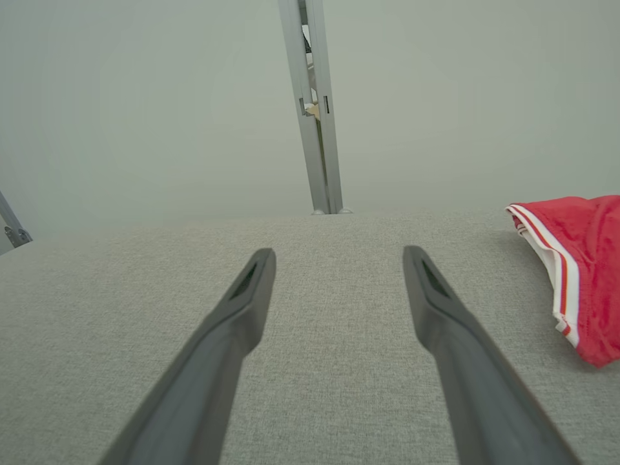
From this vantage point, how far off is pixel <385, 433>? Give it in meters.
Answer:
0.189
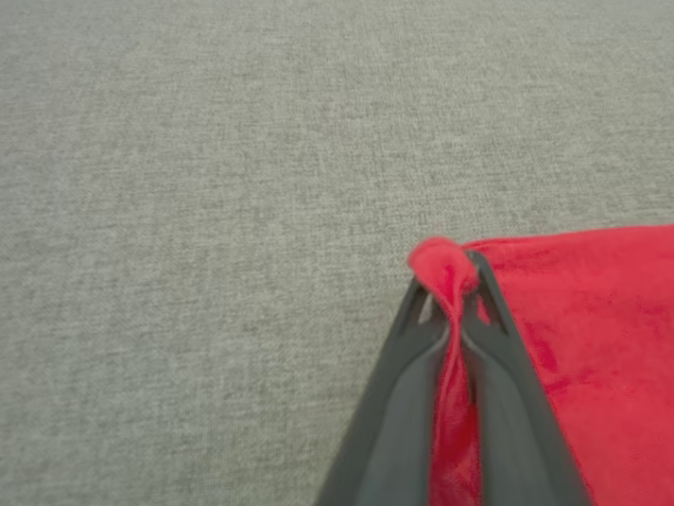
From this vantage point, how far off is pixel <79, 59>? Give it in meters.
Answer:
0.191
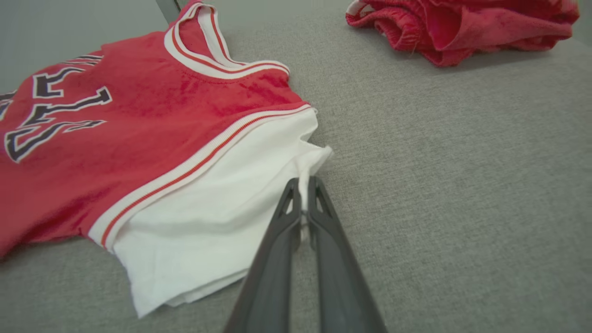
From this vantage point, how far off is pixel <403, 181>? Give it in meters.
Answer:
0.136
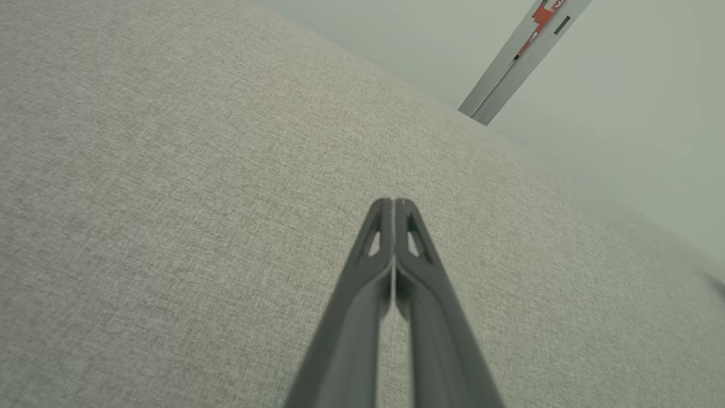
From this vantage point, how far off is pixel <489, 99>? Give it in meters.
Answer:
0.720
